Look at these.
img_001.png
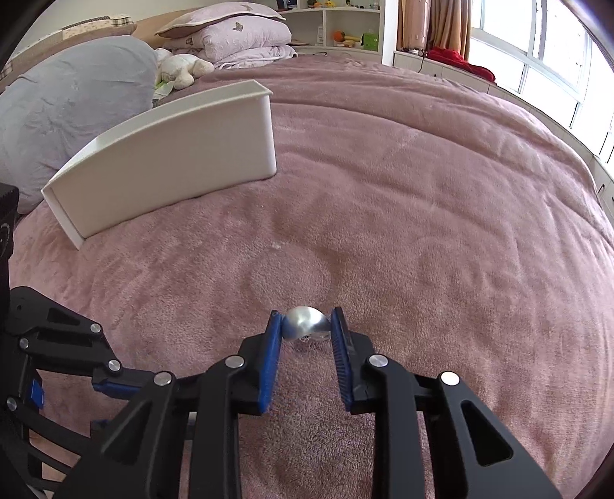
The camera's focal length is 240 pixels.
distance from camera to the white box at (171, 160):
19.6 cm
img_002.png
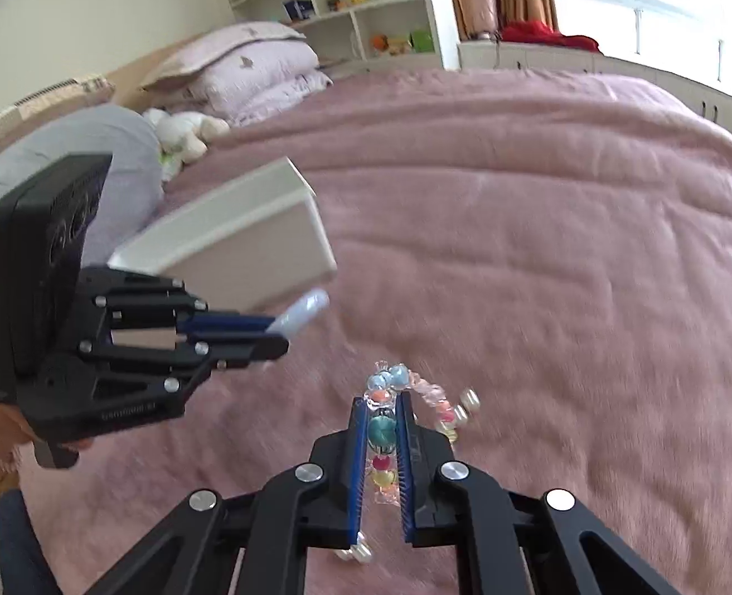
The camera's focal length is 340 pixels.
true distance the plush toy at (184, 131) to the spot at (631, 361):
121.1 cm
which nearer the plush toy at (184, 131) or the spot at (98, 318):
the spot at (98, 318)
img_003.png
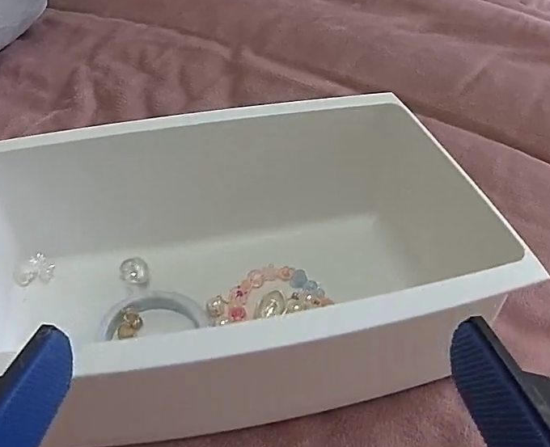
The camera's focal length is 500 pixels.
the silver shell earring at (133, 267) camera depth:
33.5 cm
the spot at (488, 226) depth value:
24.0 cm
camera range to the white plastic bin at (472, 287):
19.8 cm
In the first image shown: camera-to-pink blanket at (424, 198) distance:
21.6 cm
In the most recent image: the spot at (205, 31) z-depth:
57.4 cm
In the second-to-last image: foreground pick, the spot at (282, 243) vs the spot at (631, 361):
the spot at (631, 361)
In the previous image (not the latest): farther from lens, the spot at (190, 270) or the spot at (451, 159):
the spot at (451, 159)
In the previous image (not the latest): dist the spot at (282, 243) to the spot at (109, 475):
29.3 cm
